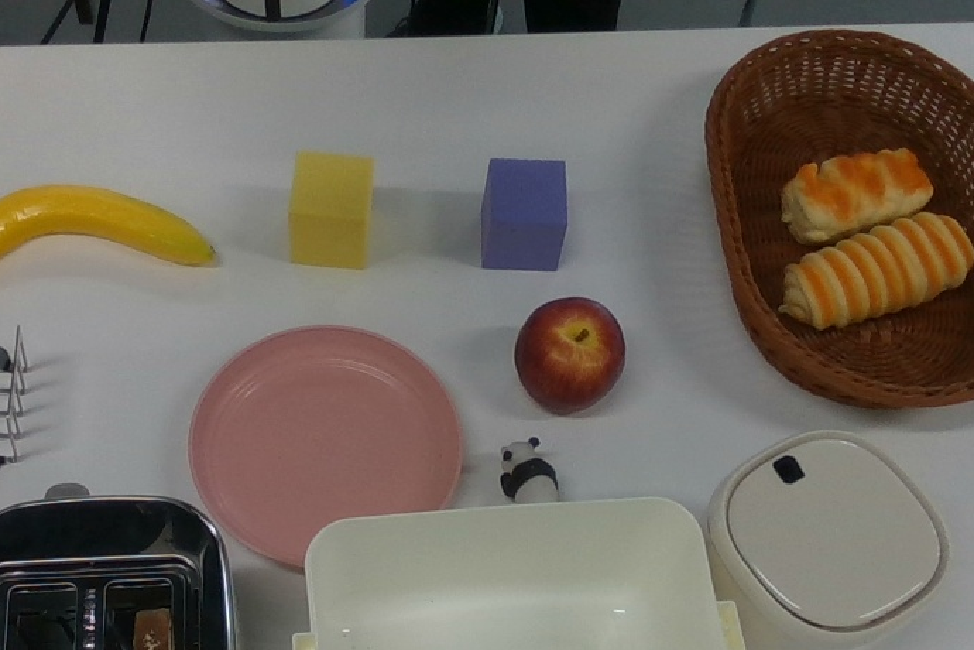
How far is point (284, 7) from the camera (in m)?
0.63
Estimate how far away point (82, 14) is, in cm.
62.1
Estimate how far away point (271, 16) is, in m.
0.63
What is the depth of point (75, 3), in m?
0.61
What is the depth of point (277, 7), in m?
0.62
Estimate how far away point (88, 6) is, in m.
0.62
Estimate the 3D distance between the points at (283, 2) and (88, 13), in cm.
9.6
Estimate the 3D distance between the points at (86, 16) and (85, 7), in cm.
0.5
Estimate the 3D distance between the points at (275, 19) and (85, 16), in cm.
9.4
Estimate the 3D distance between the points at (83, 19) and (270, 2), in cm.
9.3
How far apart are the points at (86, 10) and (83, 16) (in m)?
0.004
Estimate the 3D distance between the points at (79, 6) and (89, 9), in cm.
0.6
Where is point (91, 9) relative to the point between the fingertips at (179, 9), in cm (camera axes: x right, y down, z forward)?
-4.3, 0.3, -0.8
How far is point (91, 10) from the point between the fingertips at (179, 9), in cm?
4.4
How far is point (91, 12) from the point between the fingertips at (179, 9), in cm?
4.4
